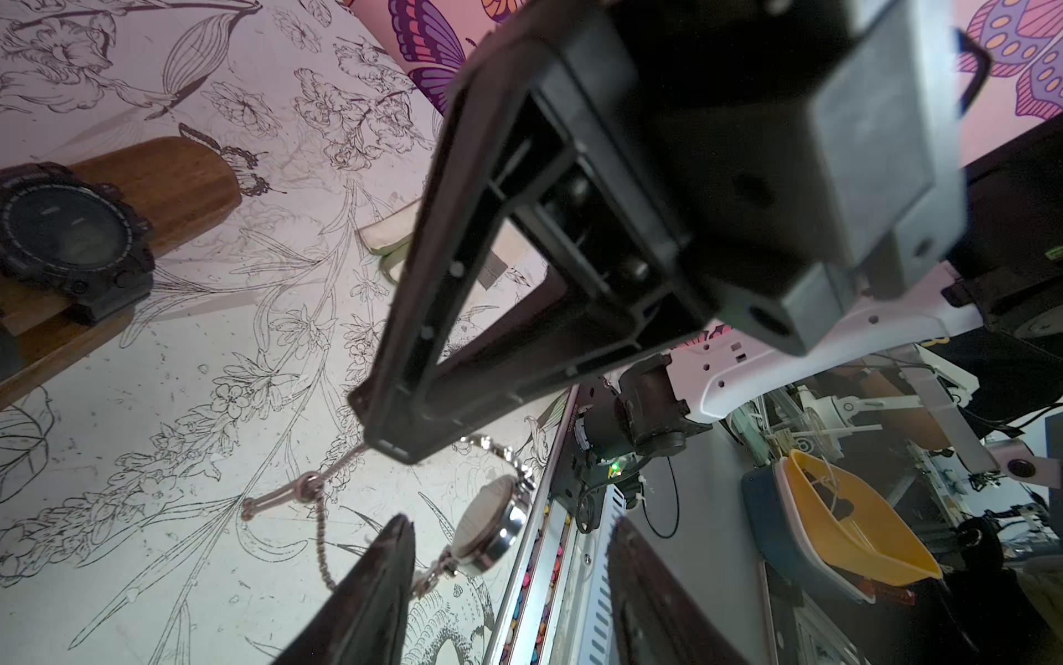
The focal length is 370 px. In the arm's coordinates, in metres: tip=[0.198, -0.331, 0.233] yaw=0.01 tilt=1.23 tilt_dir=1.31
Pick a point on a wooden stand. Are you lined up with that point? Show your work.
Wooden stand: at (171, 176)
Where the gripper would land if it went straight down: (499, 541)
Offset right in the picture ≈ -0.148 m
Offset up in the picture ≈ 0.176 m
Picture right, in the arm's axes = (cos(yaw), sin(yaw)) = (cos(0.01), sin(0.01)) = (1.000, 0.010)
Picture up, in the arm's axes = (-sin(yaw), cos(yaw)) = (-0.010, 1.000)
Move = offset right × picture right + offset up × picture up = -0.148 × (1.000, 0.010) + 0.176 × (-0.010, 1.000) = (-0.150, 0.175) m
Target = tip + move = (0.198, -0.331) + (-0.150, 0.175) = (0.048, -0.156) m
Distance to move = √((-0.150)² + 0.175²) = 0.230 m
Lined up (within 0.02 m)? 0.230 ≥ 0.02, so no
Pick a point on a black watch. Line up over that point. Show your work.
Black watch: at (75, 247)
Where the gripper would land if it went straight down: (499, 541)
Offset right in the picture ≈ -0.152 m
Offset up in the picture ≈ 0.110 m
Picture right, in the arm's axes = (cos(yaw), sin(yaw)) = (cos(0.01), sin(0.01)) = (1.000, 0.010)
Picture up, in the arm's axes = (-sin(yaw), cos(yaw)) = (-0.010, 1.000)
Move = offset right × picture right + offset up × picture up = -0.152 × (1.000, 0.010) + 0.110 × (-0.010, 1.000) = (-0.153, 0.108) m
Target = tip + move = (0.198, -0.331) + (-0.153, 0.108) = (0.045, -0.223) m
Distance to move = √((-0.153)² + 0.108²) = 0.187 m
Lined up before moving (within 0.02 m)? 0.187 ≥ 0.02, so no
